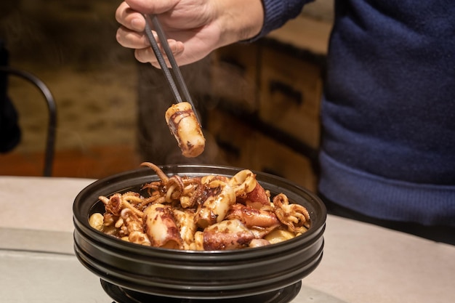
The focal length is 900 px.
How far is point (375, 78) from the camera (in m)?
1.253
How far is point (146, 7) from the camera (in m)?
0.981
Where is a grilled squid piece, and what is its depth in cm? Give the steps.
Location: (226, 235)
Edges: (199, 240), (252, 232)
Apparent size = sqrt((252 - 199)^2 + (240 - 232)^2) = 54 px
Actual size: about 4.5 cm
Depth = focal length * actual size / apparent size = 900 * 4.5 / 54 = 75.0 cm
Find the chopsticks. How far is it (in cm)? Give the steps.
Location: (163, 65)
Edges: (145, 14), (199, 123)
Apparent size = sqrt((199 - 145)^2 + (123 - 14)^2) = 122 px
Actual size: about 12.4 cm
Depth = focal length * actual size / apparent size = 900 * 12.4 / 122 = 91.5 cm
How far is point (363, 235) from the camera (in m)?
1.089
